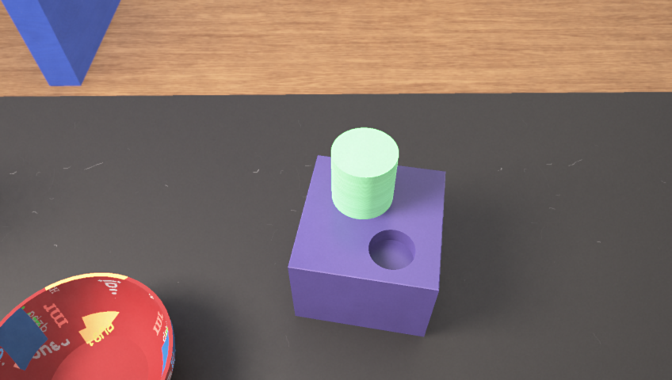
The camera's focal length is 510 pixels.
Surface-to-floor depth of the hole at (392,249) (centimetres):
1.1 cm
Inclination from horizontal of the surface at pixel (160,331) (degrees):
57°
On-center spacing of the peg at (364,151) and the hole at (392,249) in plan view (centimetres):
4.4 cm
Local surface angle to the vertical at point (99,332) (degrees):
50°
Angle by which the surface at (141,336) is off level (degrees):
41°
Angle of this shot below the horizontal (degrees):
51°
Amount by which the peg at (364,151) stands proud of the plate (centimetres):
4.0 cm
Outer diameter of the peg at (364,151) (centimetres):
3.9 cm
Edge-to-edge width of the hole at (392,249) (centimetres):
2.8 cm
